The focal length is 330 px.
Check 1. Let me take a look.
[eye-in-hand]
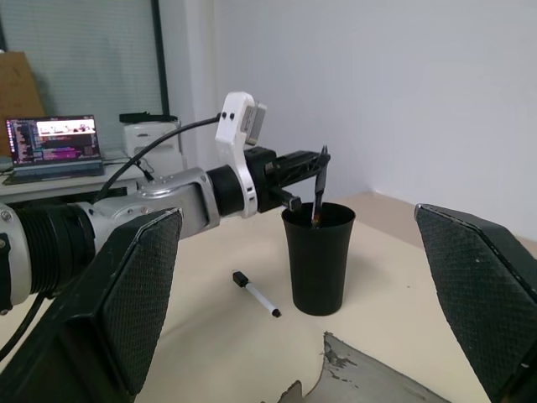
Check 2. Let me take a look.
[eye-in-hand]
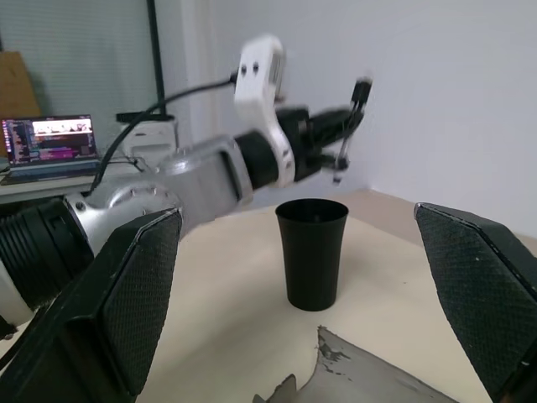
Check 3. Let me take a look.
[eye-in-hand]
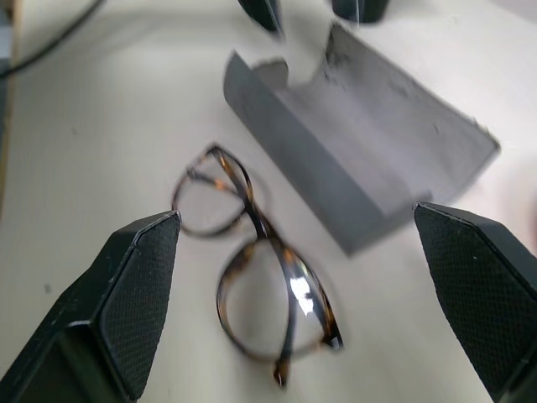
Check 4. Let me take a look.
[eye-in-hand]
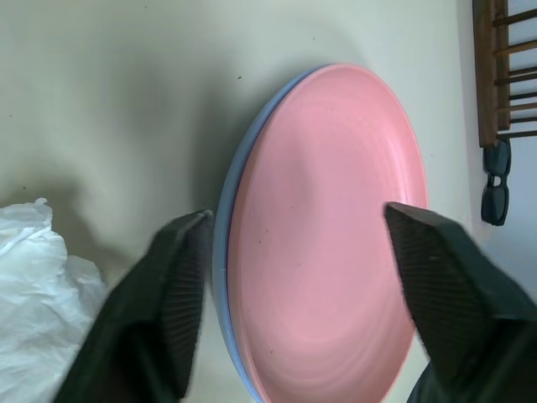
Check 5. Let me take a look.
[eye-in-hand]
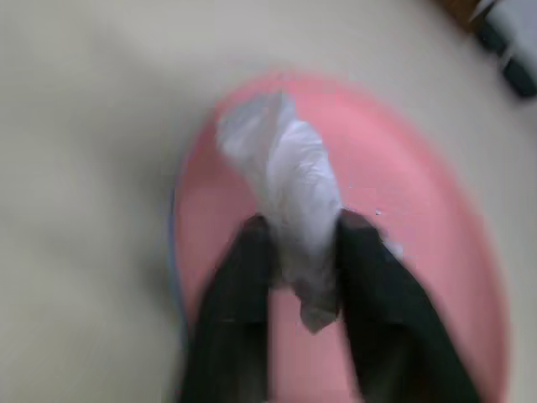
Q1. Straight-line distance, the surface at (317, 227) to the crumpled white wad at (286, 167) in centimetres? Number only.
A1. 1.7

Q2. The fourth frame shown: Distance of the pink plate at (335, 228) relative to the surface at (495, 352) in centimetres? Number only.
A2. 15.4

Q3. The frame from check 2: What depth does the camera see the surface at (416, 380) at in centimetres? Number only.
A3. 27.5

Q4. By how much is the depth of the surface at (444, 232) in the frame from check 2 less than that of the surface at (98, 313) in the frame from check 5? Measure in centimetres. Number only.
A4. 3.5

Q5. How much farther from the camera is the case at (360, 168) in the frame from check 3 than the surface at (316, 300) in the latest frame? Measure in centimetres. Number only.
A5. 14.5

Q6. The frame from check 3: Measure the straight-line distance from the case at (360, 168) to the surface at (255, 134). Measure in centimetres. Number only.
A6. 7.5

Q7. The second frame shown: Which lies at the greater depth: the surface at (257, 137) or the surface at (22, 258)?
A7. surface at (257, 137)

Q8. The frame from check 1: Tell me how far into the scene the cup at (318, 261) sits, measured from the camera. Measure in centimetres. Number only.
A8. 35.5

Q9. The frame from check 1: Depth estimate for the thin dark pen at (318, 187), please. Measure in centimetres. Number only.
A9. 38.2

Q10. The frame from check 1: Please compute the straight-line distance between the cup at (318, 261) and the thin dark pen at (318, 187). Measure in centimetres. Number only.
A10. 8.5

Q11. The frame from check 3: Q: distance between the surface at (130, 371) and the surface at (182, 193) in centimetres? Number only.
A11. 14.1

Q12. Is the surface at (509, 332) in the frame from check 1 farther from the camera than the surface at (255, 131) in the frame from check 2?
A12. no

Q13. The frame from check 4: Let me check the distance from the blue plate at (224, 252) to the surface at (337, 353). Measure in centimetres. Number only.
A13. 12.7

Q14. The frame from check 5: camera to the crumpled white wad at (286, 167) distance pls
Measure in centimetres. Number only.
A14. 8.4

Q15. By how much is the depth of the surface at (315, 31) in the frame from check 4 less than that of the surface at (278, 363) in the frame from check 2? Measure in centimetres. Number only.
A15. 10.3

